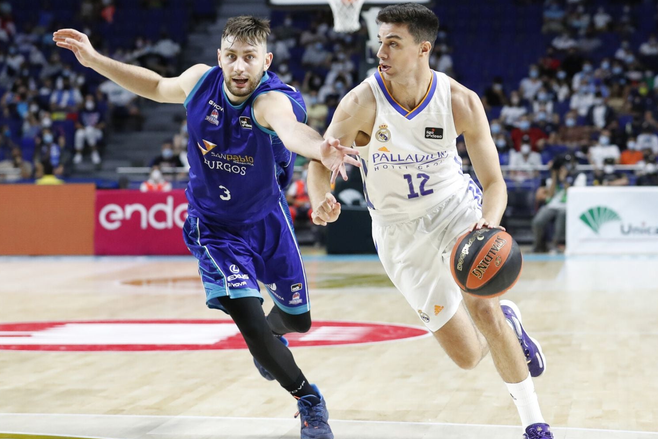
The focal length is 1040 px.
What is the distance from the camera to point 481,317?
14.7 ft

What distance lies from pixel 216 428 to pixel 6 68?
2056cm

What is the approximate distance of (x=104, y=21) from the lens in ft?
82.7

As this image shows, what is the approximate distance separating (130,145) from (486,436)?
744 inches

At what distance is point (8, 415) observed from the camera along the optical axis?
5473 mm

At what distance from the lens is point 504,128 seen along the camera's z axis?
20.5 m

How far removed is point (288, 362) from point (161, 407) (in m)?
1.03

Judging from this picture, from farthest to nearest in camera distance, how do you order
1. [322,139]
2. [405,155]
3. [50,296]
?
1. [50,296]
2. [405,155]
3. [322,139]

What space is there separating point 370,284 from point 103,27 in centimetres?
1479

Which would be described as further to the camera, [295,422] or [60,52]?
[60,52]

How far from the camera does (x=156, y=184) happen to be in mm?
18412

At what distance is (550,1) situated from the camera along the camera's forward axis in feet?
78.4

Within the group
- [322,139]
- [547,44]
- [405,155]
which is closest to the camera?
[322,139]

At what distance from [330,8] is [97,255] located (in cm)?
591

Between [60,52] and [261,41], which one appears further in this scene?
[60,52]

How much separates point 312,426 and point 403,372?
1.96 metres

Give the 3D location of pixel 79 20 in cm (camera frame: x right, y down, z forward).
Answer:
(-606, -483, 2532)

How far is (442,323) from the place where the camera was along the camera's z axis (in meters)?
5.04

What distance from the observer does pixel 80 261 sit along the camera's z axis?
1625 cm

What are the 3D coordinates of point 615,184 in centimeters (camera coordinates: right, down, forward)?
(495, -60, 1780)

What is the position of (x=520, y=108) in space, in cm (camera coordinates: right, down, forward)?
(386, -224, 2090)

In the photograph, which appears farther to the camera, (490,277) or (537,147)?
(537,147)

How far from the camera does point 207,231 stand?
5.22m
